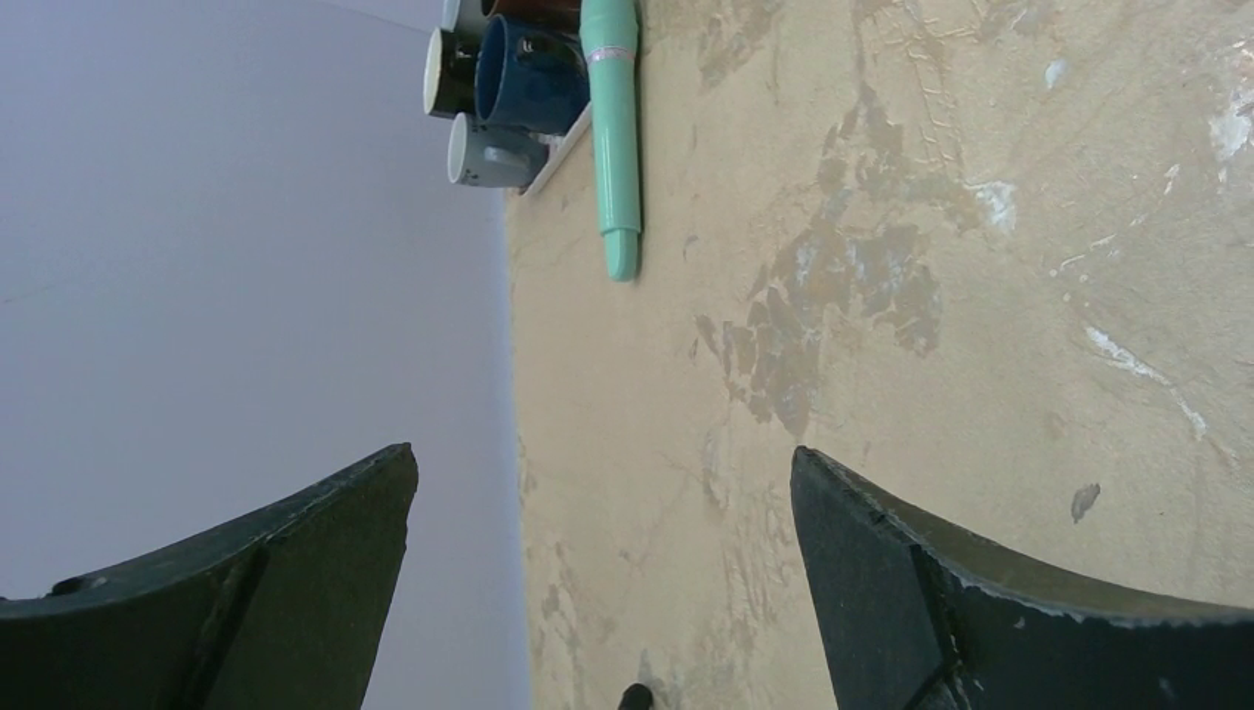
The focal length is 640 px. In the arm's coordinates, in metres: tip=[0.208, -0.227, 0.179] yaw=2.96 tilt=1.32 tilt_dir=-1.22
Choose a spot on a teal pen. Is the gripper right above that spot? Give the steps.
Teal pen: pixel (615, 36)
Where the gripper would land: (1033, 460)
Offset right in the image ≈ -0.261 m
Offset up in the image ≈ 0.312 m
Image right, in the arm's axes = (cos(yaw), sin(yaw)) = (cos(2.96), sin(2.96)) = (-0.984, 0.181)
Image up, in the arm's axes = (-sin(yaw), cos(yaw)) = (-0.181, -0.984)
Move = offset right × image right + offset up × image up = -0.261 × (-0.984, 0.181) + 0.312 × (-0.181, -0.984) = (0.200, -0.354) m
Goal = tip + move = (0.208, -0.227) + (0.200, -0.354) = (0.408, -0.581) m
Distance to move = √(0.200² + (-0.354)²) = 0.407 m
Lined up (within 0.02 m)? 0.407 ≥ 0.02, so no
